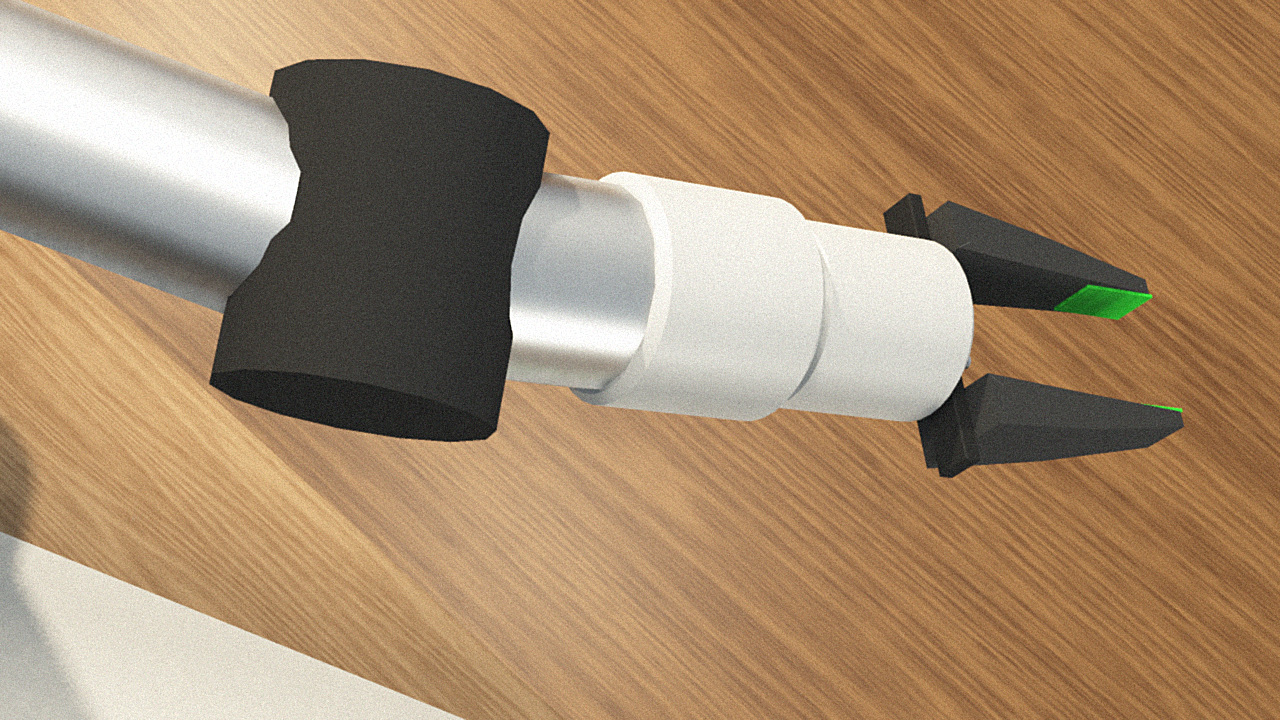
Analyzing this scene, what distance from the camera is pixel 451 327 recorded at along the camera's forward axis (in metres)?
0.598

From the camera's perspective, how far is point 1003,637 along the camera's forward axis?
69.54 inches

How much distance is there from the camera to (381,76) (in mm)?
602

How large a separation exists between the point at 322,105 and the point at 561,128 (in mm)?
1247

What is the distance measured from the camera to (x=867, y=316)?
685 mm

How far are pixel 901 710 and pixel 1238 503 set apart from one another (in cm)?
31.0

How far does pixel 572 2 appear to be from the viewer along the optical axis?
6.133 feet

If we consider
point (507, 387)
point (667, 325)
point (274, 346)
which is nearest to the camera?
point (274, 346)

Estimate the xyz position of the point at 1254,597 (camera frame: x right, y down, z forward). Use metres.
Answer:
(0.473, 0.183, 1.776)

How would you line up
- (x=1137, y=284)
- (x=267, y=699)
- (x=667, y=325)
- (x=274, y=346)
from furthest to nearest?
1. (x=267, y=699)
2. (x=1137, y=284)
3. (x=667, y=325)
4. (x=274, y=346)

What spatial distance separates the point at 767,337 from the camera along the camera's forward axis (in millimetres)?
661

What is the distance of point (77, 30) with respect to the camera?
2.011 feet

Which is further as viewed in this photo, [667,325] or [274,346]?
[667,325]

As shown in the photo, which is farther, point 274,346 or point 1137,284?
point 1137,284

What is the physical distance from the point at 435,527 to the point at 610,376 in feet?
3.738

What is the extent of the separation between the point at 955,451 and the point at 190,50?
1261 millimetres

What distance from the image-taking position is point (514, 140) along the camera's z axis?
0.617 meters

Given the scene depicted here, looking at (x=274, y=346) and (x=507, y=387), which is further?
(x=507, y=387)

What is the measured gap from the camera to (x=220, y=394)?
179.7 centimetres

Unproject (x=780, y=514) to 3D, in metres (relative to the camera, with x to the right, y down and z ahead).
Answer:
(0.109, 0.119, 1.784)

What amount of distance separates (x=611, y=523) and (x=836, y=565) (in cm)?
17.6

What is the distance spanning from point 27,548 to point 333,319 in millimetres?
480

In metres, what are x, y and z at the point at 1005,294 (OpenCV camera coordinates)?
(0.122, -0.022, 0.770)
